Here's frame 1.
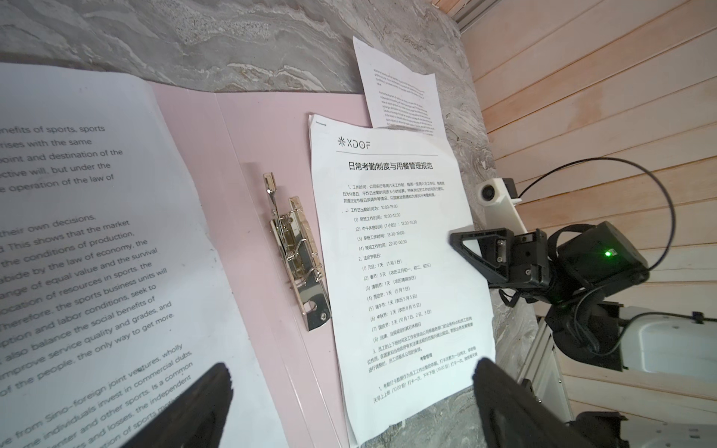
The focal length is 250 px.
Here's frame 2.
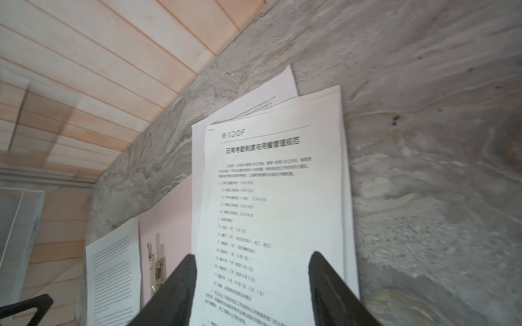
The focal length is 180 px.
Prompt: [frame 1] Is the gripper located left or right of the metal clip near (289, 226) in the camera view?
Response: right

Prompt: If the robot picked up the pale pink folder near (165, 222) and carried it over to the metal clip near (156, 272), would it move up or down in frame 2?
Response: down

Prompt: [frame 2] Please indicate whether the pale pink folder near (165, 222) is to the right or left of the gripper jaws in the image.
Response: left

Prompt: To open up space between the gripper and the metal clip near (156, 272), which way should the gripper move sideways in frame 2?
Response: right

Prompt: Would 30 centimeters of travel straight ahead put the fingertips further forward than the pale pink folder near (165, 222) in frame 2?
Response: yes

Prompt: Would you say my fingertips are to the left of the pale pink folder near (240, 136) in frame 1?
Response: no

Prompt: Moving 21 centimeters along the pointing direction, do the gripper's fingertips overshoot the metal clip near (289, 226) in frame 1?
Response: yes

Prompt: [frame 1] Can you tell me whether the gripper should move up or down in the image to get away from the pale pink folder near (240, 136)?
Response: down

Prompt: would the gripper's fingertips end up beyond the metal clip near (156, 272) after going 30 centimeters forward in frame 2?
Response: yes

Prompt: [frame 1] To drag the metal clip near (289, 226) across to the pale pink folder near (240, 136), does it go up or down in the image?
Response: up

